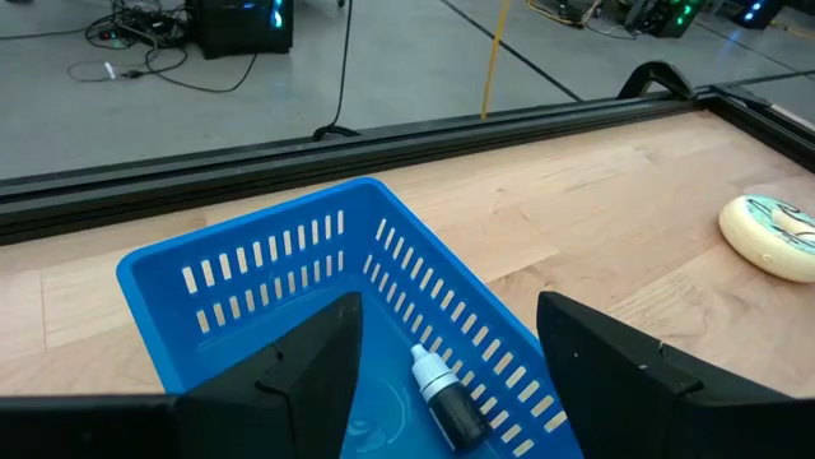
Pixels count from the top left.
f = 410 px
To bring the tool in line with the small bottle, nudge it right.
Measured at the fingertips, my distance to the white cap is 3.3 in.
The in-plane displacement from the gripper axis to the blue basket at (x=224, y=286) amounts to 3.5 in to the left and 1.0 in down.
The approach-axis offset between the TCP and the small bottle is 1.4 in.
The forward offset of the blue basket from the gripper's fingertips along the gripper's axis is 2.4 in.
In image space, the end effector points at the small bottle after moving down.
